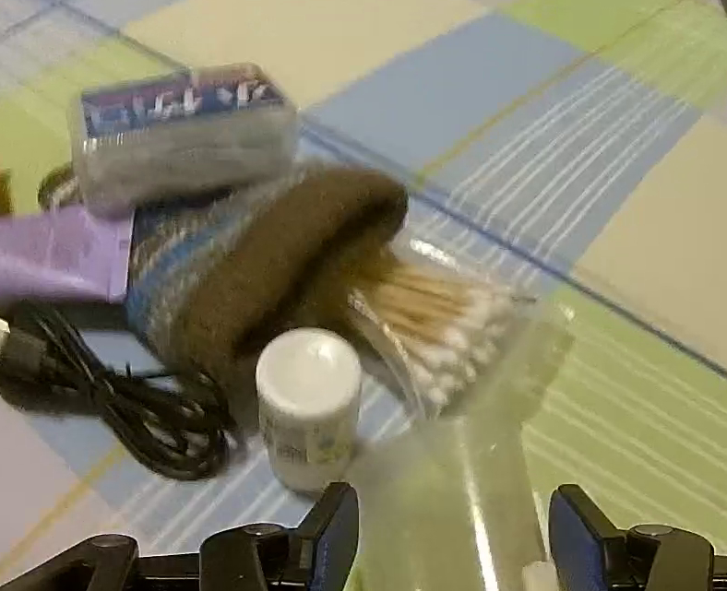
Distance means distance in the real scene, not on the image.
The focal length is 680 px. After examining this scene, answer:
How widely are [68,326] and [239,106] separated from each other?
0.098 metres

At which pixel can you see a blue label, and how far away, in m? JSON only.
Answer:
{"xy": [184, 100], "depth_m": 0.247}

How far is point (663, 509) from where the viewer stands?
19.9 cm

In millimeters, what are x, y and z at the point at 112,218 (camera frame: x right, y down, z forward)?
(-92, -29, 241)

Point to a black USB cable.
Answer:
(113, 389)

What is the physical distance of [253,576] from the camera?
8.3 centimetres

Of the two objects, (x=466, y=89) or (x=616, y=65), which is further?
(x=616, y=65)

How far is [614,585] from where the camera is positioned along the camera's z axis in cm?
8.8

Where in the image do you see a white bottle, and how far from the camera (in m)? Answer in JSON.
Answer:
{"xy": [305, 407], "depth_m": 0.166}

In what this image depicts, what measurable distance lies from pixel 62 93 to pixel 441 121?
0.197 metres

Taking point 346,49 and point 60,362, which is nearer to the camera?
point 60,362

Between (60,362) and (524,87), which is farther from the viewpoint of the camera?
(524,87)

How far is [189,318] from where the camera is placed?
0.656 ft

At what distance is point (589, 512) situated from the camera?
0.360ft

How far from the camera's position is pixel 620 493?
20.2 cm

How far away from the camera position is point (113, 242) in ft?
0.768

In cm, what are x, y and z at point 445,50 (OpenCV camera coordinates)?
(4.2, -13.6, 36.5)

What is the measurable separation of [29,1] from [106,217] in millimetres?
270

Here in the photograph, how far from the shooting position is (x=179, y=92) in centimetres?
25.1

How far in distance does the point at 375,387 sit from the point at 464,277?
49mm
